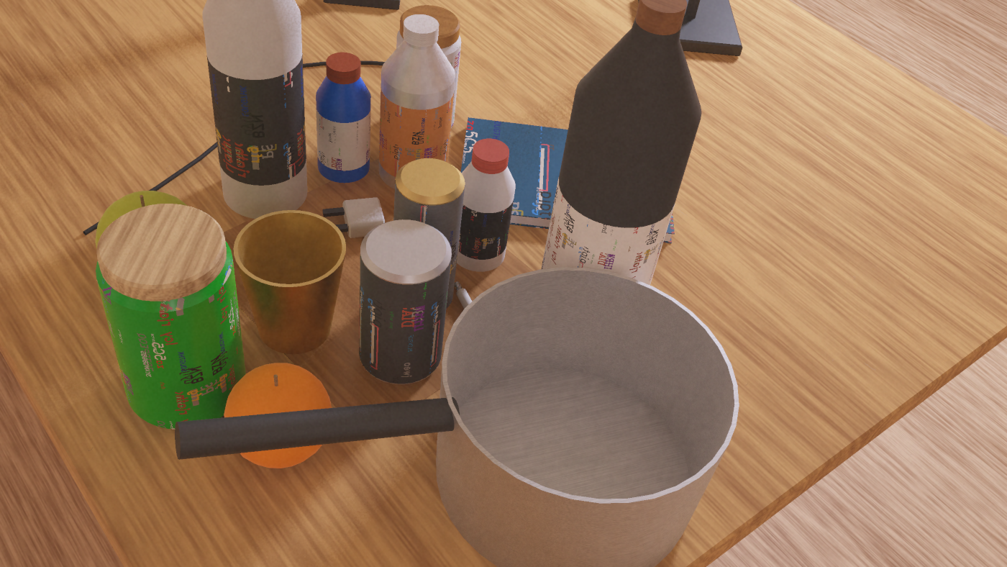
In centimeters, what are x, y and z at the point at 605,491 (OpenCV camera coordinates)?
(7.5, 15.3, 75.0)

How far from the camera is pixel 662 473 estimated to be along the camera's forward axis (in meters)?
0.767

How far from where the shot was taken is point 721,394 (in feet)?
2.330

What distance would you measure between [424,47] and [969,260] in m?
0.558

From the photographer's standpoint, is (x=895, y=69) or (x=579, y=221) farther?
(x=895, y=69)

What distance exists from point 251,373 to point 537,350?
22.3cm

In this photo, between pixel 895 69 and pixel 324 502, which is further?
pixel 895 69

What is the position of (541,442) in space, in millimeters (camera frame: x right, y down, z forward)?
(29, 121, 774)

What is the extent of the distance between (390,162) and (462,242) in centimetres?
12.0

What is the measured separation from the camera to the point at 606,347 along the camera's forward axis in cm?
80.0

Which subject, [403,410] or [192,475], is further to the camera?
[192,475]

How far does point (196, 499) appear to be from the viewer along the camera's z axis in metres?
0.713

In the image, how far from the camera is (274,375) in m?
0.696

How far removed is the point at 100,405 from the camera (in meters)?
0.759

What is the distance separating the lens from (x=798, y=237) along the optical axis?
3.211 ft

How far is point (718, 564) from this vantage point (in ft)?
4.812

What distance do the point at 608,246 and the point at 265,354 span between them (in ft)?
0.940
